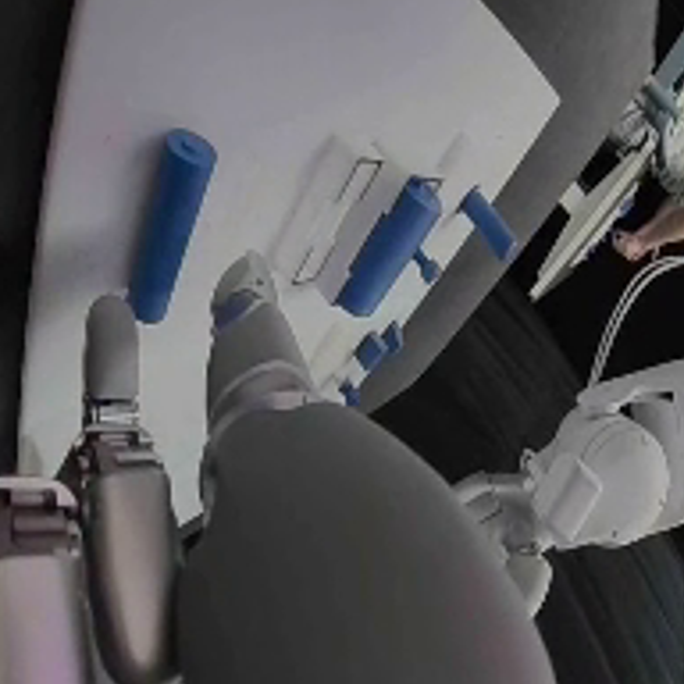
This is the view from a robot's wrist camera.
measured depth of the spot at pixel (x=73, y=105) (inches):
4
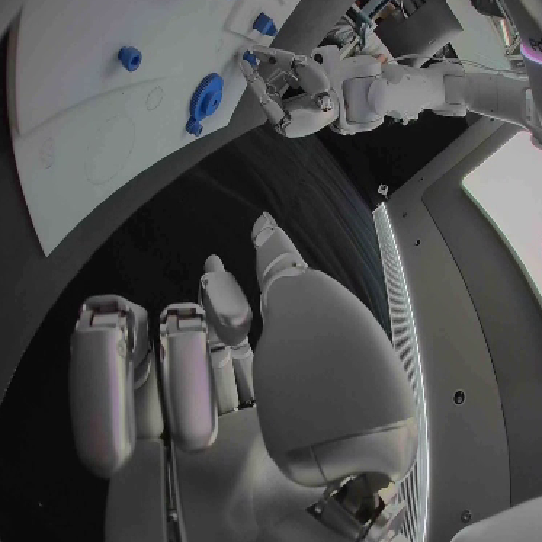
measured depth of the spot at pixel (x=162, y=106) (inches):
7
